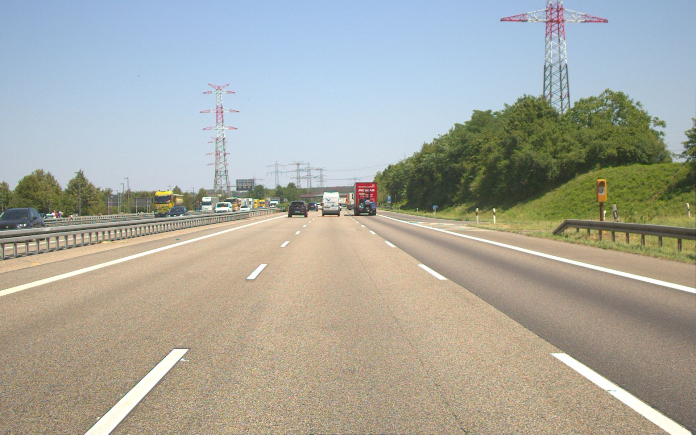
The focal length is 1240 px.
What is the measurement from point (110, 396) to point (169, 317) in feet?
21.6

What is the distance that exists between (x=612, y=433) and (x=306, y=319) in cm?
805

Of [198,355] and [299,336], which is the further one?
[299,336]

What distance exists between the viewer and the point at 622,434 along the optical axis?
8.15m

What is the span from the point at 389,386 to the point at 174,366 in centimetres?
218

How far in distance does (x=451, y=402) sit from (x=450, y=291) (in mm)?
11455

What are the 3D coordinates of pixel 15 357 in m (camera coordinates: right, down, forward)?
(-3.22, 1.39, 12.11)

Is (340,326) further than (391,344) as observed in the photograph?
Yes

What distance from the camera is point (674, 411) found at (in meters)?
8.99

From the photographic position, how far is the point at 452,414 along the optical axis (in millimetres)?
8957

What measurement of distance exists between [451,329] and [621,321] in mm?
2430

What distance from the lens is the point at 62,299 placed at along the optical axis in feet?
61.3

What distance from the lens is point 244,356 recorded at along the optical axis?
12.1 meters

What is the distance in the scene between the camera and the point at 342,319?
15.9 m

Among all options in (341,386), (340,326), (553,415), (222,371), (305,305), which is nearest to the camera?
(553,415)

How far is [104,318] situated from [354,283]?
7.64m

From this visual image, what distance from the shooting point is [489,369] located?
11.3m

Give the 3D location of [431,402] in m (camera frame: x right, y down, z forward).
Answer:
(0.65, 1.43, 9.40)

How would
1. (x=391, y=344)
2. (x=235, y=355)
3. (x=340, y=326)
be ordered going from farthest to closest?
(x=340, y=326) → (x=391, y=344) → (x=235, y=355)

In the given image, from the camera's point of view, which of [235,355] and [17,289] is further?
[17,289]

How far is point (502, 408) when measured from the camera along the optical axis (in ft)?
30.1

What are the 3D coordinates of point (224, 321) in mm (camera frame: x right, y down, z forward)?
(-1528, 1351, 15610)

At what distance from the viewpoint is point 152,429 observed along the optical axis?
8.21 m
